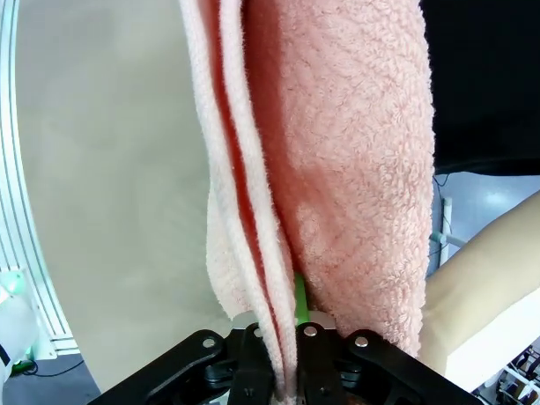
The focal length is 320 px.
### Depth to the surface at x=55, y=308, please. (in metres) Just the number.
0.587

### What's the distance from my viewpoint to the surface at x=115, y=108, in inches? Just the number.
17.4

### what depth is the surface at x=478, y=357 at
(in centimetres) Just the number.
89.7

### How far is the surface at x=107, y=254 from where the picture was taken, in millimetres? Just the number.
477

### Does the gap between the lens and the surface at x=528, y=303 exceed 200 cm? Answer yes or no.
no

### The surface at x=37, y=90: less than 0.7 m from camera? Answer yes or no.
yes

